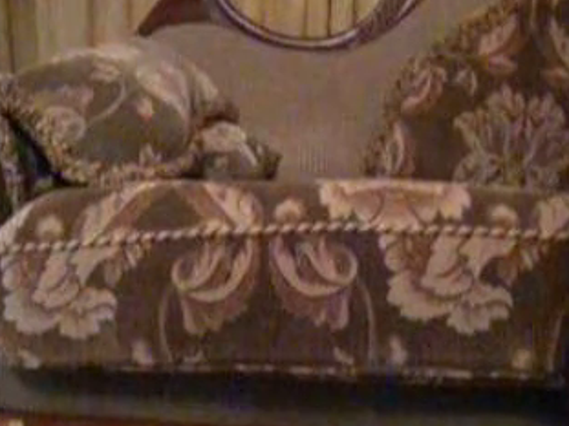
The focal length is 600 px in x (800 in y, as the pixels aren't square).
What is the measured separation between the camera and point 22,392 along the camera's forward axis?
1.068m

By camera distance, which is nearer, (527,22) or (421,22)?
(527,22)

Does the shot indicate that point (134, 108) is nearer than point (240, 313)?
No

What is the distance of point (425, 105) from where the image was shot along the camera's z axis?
147.3 centimetres

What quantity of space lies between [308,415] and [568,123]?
865 mm

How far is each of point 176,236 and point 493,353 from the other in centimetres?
49.7

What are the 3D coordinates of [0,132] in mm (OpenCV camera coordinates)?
(-485, -101, 1074)

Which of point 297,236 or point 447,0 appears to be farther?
point 447,0

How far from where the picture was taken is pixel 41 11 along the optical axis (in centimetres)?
247.8

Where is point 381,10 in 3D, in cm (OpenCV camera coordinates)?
(29.9, -45.9, 182.4)

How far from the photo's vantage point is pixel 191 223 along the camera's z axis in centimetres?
94.2

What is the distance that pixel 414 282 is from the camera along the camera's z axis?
87.0 centimetres

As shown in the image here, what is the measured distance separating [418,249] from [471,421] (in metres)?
0.262

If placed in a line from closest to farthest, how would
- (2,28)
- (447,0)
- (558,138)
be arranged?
1. (558,138)
2. (447,0)
3. (2,28)

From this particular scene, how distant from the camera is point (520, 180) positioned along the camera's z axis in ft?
4.501

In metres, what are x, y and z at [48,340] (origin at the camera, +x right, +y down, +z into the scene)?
(-0.369, 0.153, 0.959)

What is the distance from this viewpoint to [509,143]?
55.20 inches

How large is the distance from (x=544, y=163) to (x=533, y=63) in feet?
0.638

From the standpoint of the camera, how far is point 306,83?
177.5cm

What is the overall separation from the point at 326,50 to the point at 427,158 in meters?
0.503

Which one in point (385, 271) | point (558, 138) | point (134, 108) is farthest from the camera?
point (558, 138)

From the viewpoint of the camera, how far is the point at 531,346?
0.839 m

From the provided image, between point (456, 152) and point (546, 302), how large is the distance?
61.7 cm
